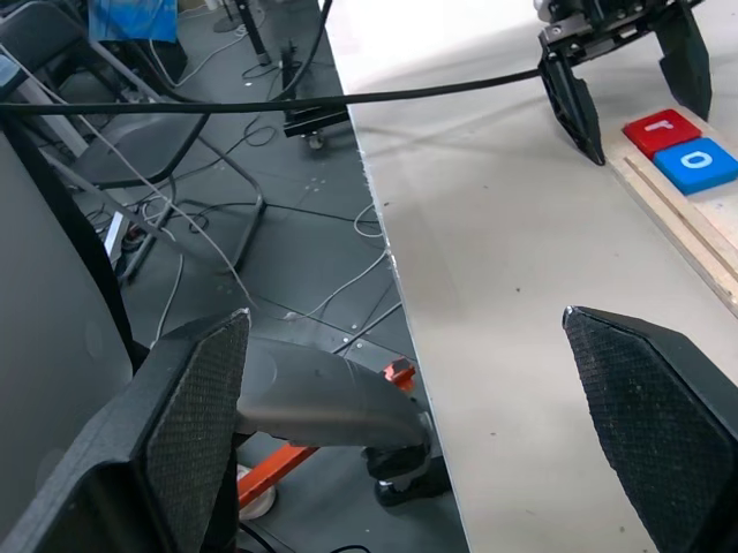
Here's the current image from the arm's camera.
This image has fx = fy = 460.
Query: ok so the point at (x=233, y=354) and the point at (x=469, y=129), which one is further away from the camera in this shot
Tell me briefly.
Result: The point at (x=469, y=129).
Query: Depth estimate for the point at (x=492, y=415), please. (Unit: centimetres) Tell me briefly.
Result: Its depth is about 19.9 centimeters.
Query: I need to know if the point at (x=390, y=141) is closer than 17 centimeters to the camera. Write 1 for yes and 0 for no.
Result: 0
